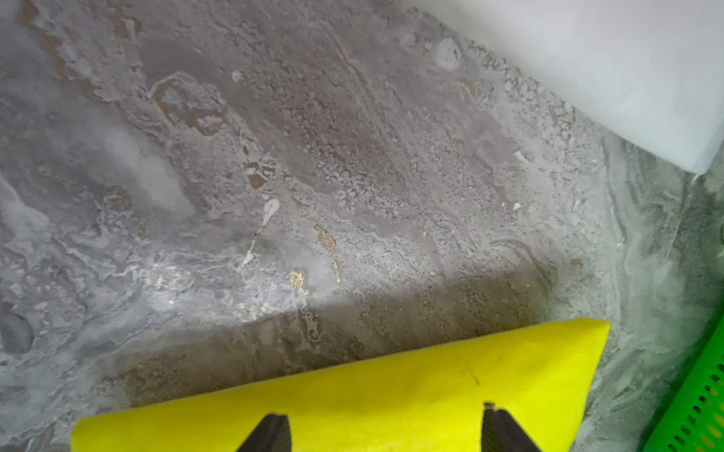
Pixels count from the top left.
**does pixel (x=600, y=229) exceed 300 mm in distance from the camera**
nope

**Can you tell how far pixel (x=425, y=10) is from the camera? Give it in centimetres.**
12.0 cm

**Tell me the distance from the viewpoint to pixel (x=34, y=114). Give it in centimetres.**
11.1 cm

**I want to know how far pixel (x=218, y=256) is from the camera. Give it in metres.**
0.135 m

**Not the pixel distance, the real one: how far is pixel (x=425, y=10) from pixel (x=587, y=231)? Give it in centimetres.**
12.7 cm

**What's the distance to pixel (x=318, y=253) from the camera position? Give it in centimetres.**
14.3 cm

